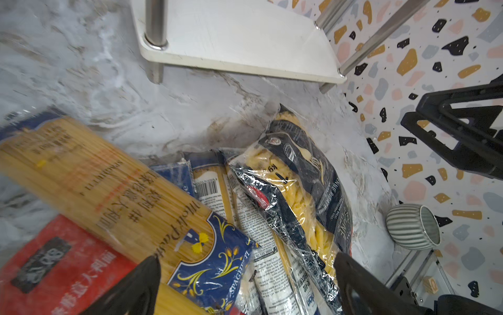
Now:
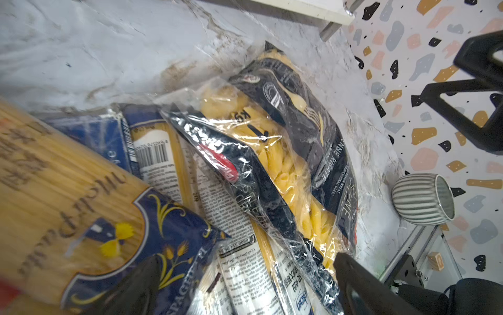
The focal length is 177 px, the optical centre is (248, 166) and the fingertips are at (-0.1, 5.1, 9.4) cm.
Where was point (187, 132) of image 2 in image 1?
[243, 179]
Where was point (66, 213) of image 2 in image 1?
[173, 225]
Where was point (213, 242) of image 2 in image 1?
[252, 249]
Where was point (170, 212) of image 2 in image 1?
[226, 227]
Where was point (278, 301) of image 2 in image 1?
[293, 296]
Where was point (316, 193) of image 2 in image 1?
[319, 218]
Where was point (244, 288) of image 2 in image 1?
[270, 284]
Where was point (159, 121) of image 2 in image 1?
[211, 165]
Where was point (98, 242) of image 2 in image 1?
[190, 243]
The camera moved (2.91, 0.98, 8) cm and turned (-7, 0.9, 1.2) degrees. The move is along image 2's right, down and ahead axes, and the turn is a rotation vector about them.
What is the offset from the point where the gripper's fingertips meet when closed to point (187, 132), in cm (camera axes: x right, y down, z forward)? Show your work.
Same point in image 1: (243, 179)
Lens distortion: small
With the camera's turn undone = (243, 179) rotated by (7, -0.9, -1.2) degrees = (240, 157)
Shift in x = 240 − 187 = 53 px
Pixels from centre = 240 − 248 = -8 px
Depth = (focal length × move right − pixels from centre × move ahead) ÷ shift = (177 × 2.91 − (-8) × 8) ÷ 53 = (515.07 − (-64)) ÷ 53 = 579.07 ÷ 53 = 10.9 cm
Right of the camera ≈ -3.8 cm
Down from the camera ≈ -1.9 cm
From the fingertips = (right, down, depth) − fingertips = (-3.8, -1.9, 10.9) − (-0.1, 5.1, 9.4) = (-3.7, -7.0, 1.5) cm
If I closed now, would that point be between the fingertips? no
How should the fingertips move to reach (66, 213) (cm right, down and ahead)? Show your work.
Same point in image 1: (173, 225)
Lens distortion: small
With the camera's turn undone = (173, 225) rotated by (7, -0.9, -1.2) degrees = (173, 204)
Shift in x = 173 − 66 = 107 px
Pixels from centre = 173 − 248 = -75 px
Depth = (focal length × move right − pixels from centre × move ahead) ÷ shift = (177 × 2.91 − (-75) × 8) ÷ 107 = (515.07 − (-600)) ÷ 107 = 1115.07 ÷ 107 = 10.4 cm
Right of the camera ≈ -10.8 cm
Down from the camera ≈ 2.6 cm
From the fingertips = (right, down, depth) − fingertips = (-10.8, 2.6, 10.4) − (-0.1, 5.1, 9.4) = (-10.7, -2.5, 1.0) cm
If I closed now, would that point be between the fingertips? no
